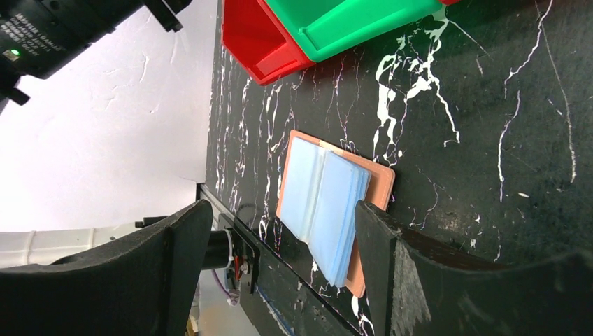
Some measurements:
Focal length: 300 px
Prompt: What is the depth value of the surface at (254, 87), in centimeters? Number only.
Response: 46.5

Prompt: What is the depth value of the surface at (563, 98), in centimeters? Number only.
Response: 13.0

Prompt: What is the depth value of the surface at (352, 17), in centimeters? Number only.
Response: 19.6

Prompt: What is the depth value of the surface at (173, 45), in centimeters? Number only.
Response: 68.2

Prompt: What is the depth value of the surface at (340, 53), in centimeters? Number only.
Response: 27.2

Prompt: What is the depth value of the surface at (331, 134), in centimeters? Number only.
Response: 28.2

